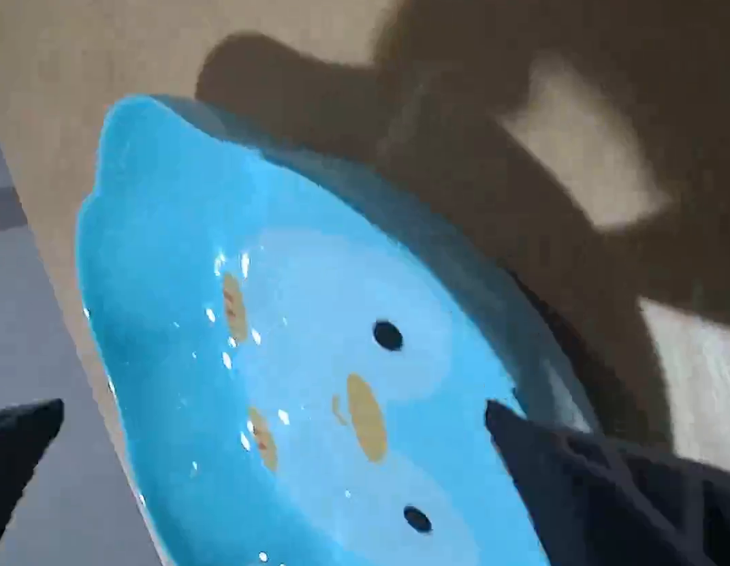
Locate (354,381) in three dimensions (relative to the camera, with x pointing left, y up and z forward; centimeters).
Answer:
(0.3, -3.5, 23.7)

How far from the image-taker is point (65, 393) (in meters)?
1.354

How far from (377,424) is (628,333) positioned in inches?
3.97

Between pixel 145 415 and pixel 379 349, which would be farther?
pixel 145 415

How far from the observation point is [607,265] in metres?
0.158

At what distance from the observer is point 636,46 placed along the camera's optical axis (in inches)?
5.36

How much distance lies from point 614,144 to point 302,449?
0.182 metres

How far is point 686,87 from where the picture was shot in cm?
13.2

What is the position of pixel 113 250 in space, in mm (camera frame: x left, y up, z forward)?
(99, 12, 254)

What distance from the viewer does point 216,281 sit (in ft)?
0.912

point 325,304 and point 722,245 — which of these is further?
point 325,304

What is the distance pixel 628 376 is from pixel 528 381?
0.165ft

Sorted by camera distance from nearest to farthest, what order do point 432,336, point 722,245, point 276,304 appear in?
point 722,245 → point 432,336 → point 276,304

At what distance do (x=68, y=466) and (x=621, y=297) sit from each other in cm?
159.3

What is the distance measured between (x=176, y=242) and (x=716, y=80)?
0.197 m

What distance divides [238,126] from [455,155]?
0.061m

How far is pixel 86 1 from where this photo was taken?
0.293 meters

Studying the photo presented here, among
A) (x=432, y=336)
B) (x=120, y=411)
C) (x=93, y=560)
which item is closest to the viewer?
(x=432, y=336)

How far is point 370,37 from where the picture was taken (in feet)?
0.600

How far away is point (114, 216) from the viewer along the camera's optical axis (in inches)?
9.46

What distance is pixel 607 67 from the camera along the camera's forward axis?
0.466 ft

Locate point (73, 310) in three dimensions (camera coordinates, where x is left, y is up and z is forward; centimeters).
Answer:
(20.0, -2.2, 43.9)
